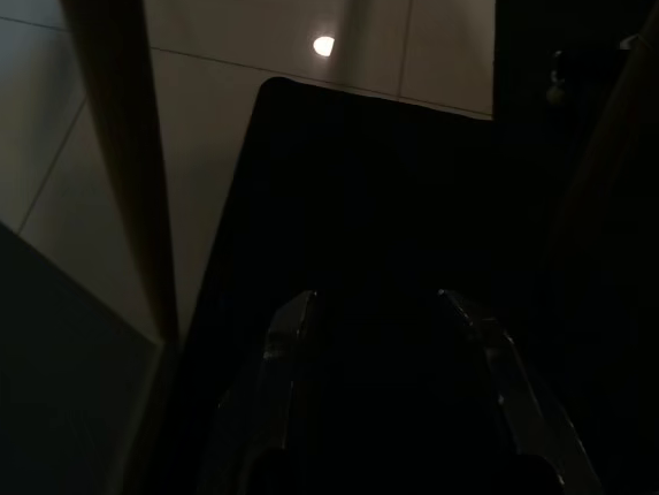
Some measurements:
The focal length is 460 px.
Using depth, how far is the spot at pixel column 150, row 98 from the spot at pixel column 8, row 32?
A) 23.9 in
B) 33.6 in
B)
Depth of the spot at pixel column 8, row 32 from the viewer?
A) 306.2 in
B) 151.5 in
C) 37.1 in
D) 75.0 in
C)
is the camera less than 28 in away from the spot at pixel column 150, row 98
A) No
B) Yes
B)
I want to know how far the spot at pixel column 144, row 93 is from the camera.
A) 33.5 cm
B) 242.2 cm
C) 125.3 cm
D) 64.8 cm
A)
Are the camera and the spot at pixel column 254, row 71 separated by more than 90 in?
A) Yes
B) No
B)
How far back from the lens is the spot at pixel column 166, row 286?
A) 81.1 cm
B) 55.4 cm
B)
